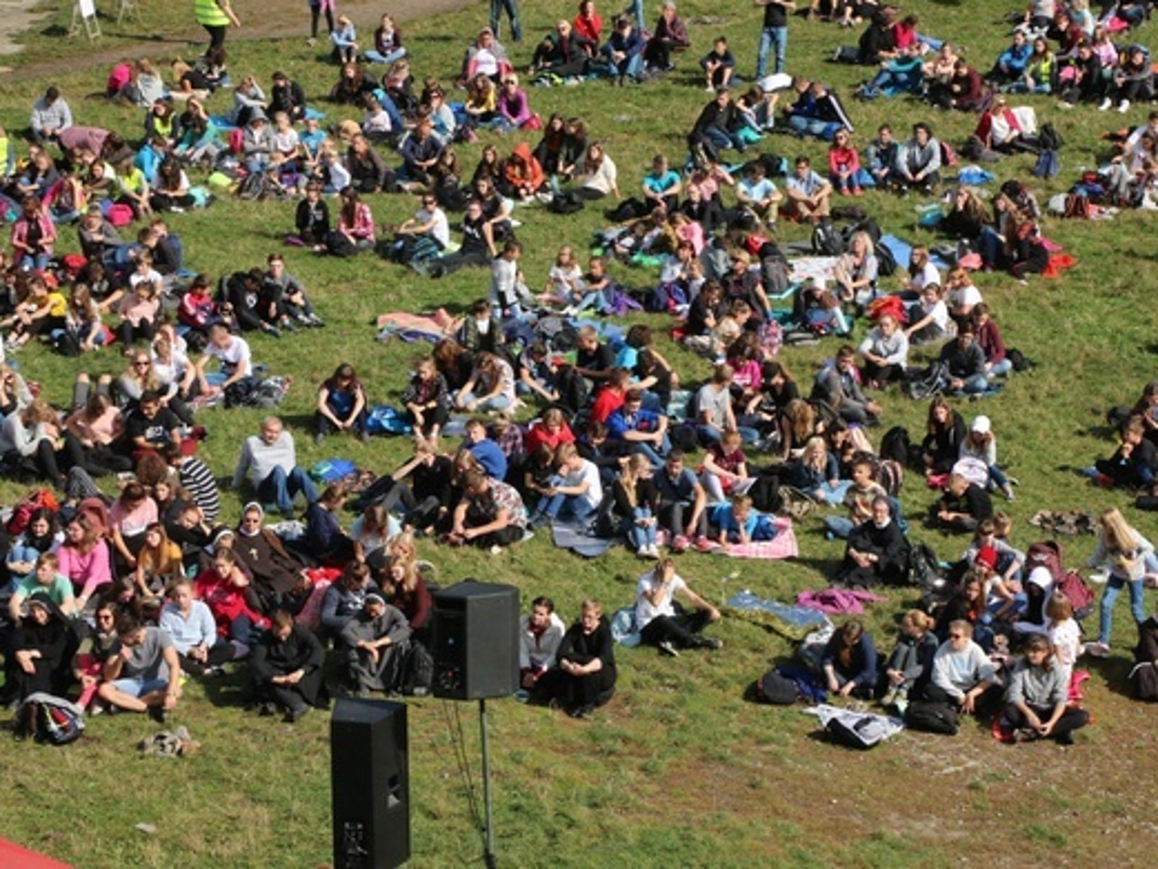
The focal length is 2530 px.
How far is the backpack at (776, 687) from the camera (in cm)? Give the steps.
Edges: (753, 688), (799, 689)
Real span ≈ 34.3 cm
Span in the image = sqrt((799 - 753)^2 + (689 - 688)^2) = 46 px
Depth = focal length * real span / span in the image = 2530 * 34.3 / 46 = 1886.5 cm
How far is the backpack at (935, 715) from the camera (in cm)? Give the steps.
Edges: (905, 712), (959, 720)
Real span ≈ 40.3 cm
Span in the image = sqrt((959 - 905)^2 + (720 - 712)^2) = 55 px
Depth = focal length * real span / span in the image = 2530 * 40.3 / 55 = 1853.8 cm
